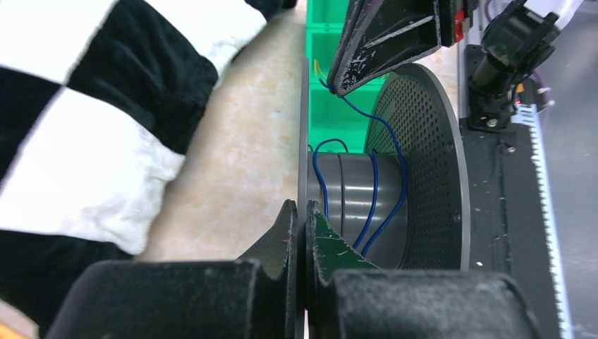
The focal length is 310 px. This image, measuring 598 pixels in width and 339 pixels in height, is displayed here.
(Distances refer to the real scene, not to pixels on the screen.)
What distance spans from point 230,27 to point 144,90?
0.610 feet

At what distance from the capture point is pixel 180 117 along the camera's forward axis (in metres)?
0.375

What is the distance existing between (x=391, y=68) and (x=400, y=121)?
0.041m

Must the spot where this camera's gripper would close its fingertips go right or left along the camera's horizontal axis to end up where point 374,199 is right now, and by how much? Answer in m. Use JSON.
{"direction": "right", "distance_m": 0.043}

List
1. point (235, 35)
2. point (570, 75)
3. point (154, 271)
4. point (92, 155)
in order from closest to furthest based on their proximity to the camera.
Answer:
1. point (154, 271)
2. point (92, 155)
3. point (235, 35)
4. point (570, 75)

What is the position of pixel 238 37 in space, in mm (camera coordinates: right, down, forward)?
(-103, -208, 478)

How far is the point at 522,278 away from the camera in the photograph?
392 millimetres

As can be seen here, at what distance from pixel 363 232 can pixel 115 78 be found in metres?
0.323

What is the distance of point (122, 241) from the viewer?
0.329 m

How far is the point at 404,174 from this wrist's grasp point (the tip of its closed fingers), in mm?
79

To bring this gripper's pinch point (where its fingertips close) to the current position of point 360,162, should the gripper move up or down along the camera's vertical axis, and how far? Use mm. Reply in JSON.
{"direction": "up", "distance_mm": 24}

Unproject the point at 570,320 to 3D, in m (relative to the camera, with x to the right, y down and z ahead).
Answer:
(0.327, 0.186, 0.371)

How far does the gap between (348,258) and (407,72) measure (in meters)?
0.158

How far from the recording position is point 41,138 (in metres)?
0.289

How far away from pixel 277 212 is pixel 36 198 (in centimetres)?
26.8

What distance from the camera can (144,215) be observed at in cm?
34.7

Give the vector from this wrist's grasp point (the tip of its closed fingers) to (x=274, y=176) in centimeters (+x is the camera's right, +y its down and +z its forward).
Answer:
(-4.5, -0.9, 32.0)

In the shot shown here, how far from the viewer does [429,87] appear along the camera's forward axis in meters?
0.173

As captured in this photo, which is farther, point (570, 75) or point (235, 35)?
point (570, 75)

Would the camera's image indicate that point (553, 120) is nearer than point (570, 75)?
Yes

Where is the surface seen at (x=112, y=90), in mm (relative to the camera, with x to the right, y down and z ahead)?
(-213, -87, 336)

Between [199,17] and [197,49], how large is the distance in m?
0.051

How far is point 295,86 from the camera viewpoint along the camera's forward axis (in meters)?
0.551

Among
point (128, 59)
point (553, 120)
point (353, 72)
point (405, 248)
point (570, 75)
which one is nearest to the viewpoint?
point (405, 248)

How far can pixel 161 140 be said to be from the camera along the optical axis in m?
0.376

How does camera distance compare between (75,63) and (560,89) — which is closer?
(75,63)

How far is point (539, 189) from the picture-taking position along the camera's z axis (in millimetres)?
450
